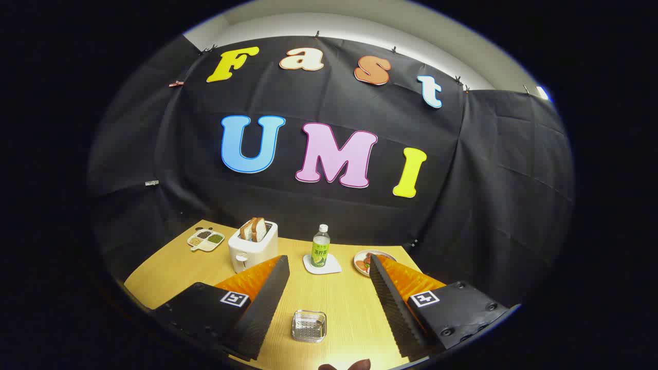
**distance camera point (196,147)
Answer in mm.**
718 millimetres

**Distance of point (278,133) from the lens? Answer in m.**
0.766 metres

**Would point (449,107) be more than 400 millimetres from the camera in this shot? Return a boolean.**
true

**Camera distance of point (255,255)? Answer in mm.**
437 millimetres

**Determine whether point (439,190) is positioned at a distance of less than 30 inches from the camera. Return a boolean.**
false

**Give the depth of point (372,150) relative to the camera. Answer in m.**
0.839 metres

